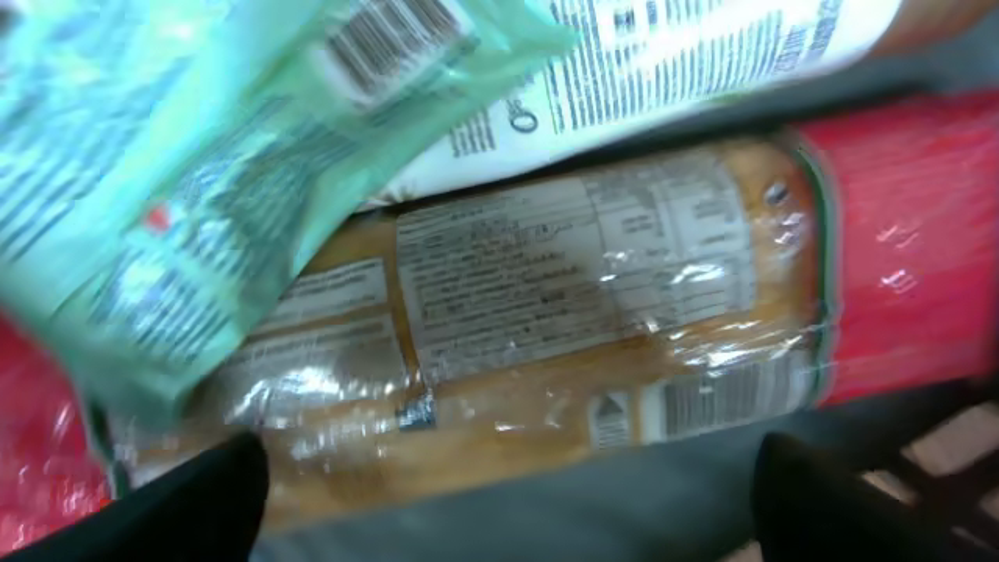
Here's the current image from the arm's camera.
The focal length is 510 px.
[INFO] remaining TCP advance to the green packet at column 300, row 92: 3.0 cm
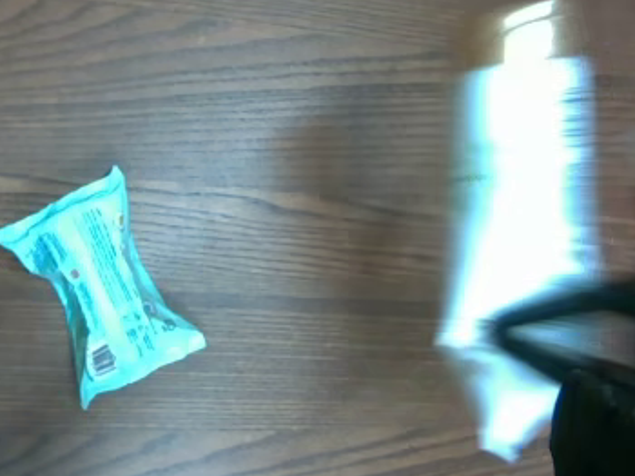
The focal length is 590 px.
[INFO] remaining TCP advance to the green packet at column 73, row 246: 23.1 cm
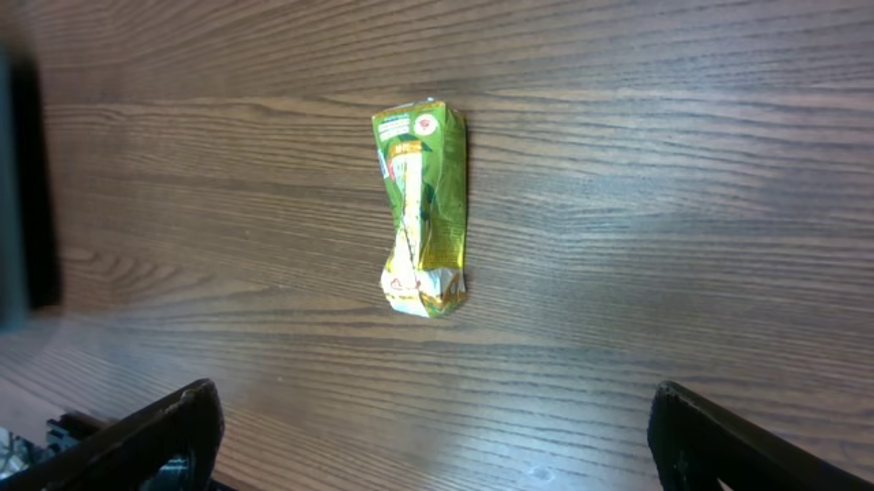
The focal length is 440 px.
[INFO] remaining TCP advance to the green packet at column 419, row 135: 20.8 cm
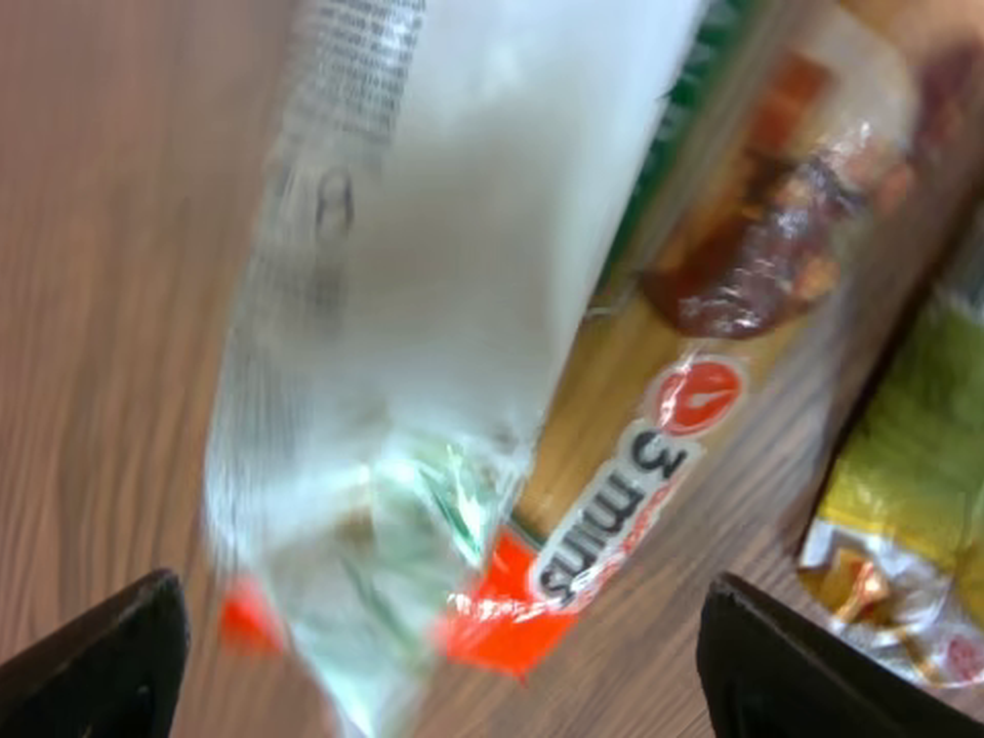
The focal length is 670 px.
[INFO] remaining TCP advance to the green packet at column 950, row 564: 4.8 cm
